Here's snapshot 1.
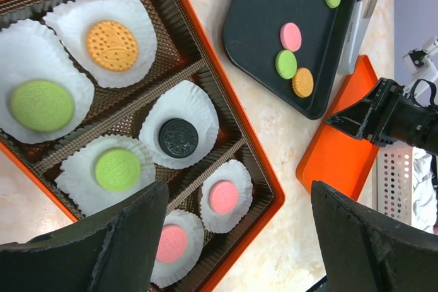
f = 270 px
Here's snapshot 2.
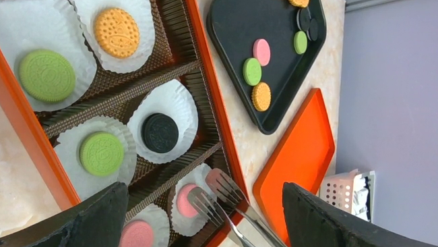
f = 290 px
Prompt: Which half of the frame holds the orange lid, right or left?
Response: right

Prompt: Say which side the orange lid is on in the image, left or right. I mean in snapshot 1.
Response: right

